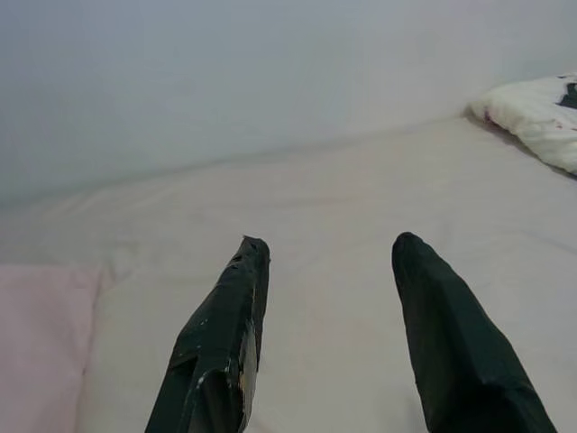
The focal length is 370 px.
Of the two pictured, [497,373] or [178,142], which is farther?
[178,142]

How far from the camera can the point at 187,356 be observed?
0.208 ft

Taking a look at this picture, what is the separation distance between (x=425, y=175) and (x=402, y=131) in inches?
7.83

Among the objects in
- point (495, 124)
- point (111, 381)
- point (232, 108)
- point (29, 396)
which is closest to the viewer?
point (29, 396)

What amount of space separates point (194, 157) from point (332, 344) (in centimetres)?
52.7

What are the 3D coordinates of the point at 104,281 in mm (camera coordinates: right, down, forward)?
(-301, 106, 586)

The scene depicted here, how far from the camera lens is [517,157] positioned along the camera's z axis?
2.779ft

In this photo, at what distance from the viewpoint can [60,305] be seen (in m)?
0.488

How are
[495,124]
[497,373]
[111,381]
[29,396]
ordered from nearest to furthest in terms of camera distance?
[497,373]
[29,396]
[111,381]
[495,124]

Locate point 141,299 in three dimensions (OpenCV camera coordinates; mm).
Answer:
(-230, 128, 558)

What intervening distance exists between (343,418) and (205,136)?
0.615m

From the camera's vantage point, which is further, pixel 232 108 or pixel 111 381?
pixel 232 108

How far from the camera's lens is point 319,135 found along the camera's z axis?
2.912 feet

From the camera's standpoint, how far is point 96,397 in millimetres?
449

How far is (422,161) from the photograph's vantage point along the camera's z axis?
0.842 m

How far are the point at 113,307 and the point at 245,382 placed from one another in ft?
1.827

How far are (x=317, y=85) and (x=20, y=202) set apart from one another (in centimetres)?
69.3

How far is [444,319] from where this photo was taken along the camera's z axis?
0.071m

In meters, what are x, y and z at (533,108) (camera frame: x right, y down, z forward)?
(0.572, -0.254, 0.864)

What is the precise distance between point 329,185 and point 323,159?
0.326ft

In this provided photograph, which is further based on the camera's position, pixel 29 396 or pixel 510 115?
pixel 510 115

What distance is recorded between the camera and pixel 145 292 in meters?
0.569

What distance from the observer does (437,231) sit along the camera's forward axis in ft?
2.166
